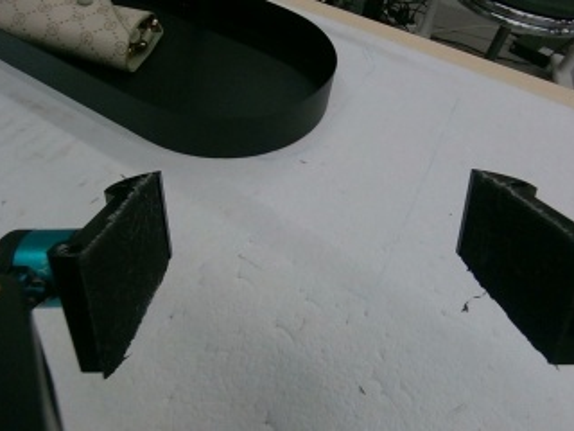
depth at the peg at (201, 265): not in frame
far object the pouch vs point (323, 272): the pouch
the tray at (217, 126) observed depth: 22 cm
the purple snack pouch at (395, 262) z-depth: not found
